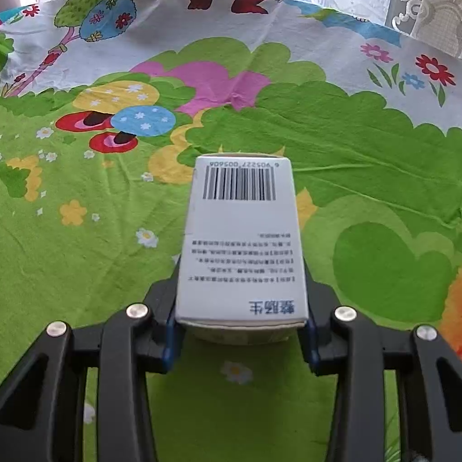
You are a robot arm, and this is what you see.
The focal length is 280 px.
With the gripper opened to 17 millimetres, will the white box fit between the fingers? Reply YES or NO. NO
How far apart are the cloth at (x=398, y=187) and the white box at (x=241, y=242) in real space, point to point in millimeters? 115
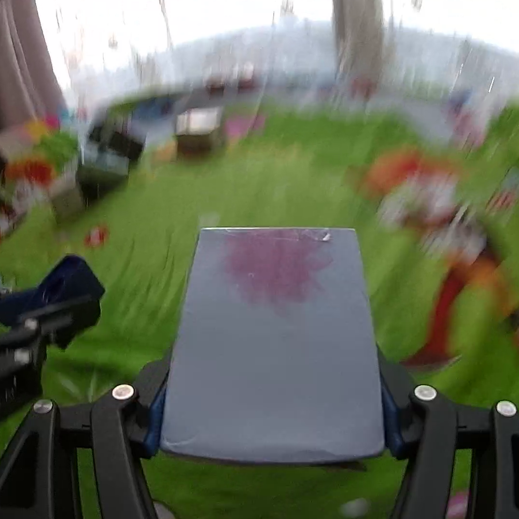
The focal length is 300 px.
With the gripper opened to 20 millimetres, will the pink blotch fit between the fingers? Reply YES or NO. NO
